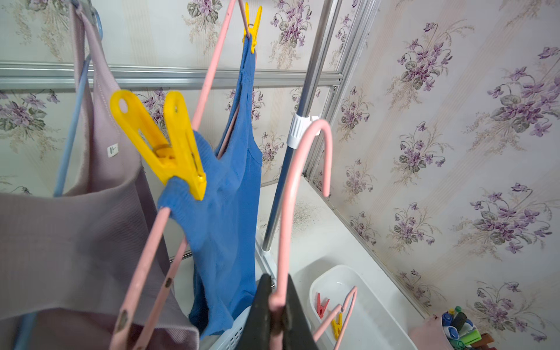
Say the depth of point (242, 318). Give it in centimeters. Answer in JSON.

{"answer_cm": 36.3}

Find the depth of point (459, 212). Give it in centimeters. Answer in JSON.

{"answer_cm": 48.8}

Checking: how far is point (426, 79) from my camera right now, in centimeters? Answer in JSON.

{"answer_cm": 49.2}

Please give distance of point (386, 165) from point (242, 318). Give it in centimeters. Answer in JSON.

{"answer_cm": 55.6}

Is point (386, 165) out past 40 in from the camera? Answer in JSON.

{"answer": false}

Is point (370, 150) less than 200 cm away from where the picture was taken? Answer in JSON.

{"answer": true}

